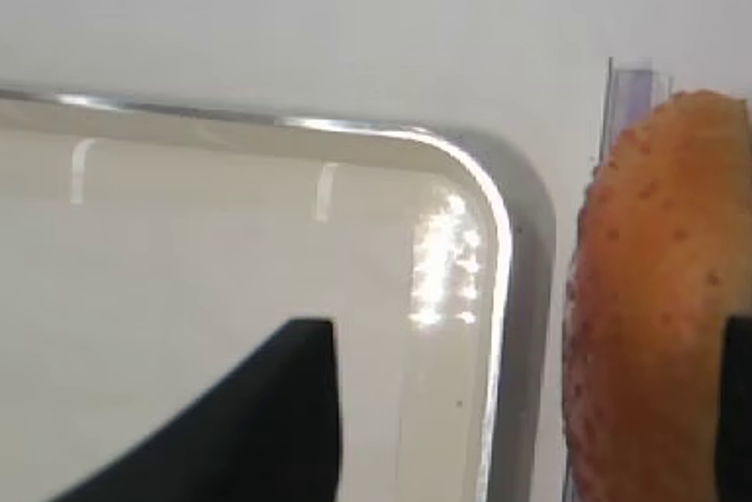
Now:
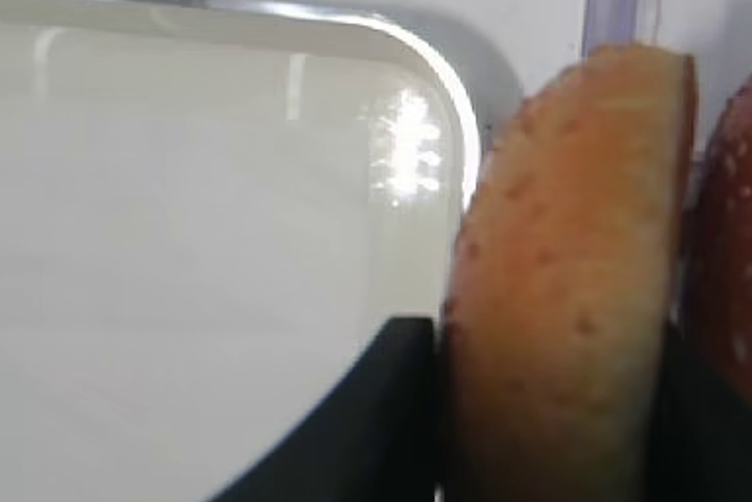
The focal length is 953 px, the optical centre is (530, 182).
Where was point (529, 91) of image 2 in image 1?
[554, 198]
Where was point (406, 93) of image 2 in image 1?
[441, 199]
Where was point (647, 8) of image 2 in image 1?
hidden
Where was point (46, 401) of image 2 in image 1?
hidden
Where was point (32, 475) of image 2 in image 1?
out of view
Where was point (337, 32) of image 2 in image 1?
[388, 145]
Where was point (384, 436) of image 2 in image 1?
on the gripper
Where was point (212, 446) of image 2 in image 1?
out of view
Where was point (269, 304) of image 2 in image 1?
hidden
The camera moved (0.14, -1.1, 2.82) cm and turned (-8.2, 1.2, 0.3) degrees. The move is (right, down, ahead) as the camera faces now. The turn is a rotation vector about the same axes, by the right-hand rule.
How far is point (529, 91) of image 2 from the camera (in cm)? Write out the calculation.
In image 1: (554, 198)
Lens distortion: small
With the camera's turn undone = (554, 198) rotated by (8.2, -1.2, -0.3) degrees = (534, 61)
Disparity in y = 61 - 91 = -30 px
Pixels from centre = 61 - 182 = -121 px
Depth = (focal length · move down - pixels from centre · move ahead) / disparity = (953 · (-1.1) - (-121) · 2.82) / (-30) = (-1048.3 - (-341.22)) / (-30) = -707.08 / (-30) = 23.6 cm
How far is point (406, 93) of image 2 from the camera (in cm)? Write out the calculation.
In image 1: (441, 199)
Lens distortion: small
With the camera's turn undone = (441, 199) rotated by (8.2, -1.2, -0.3) degrees = (420, 62)
Disparity in y = 62 - 93 = -31 px
Pixels from centre = 62 - 182 = -120 px
Depth = (focal length · move down - pixels from centre · move ahead) / disparity = (953 · (-1.1) - (-120) · 2.82) / (-31) = (-1048.3 - (-338.4)) / (-31) = -709.9 / (-31) = 22.9 cm
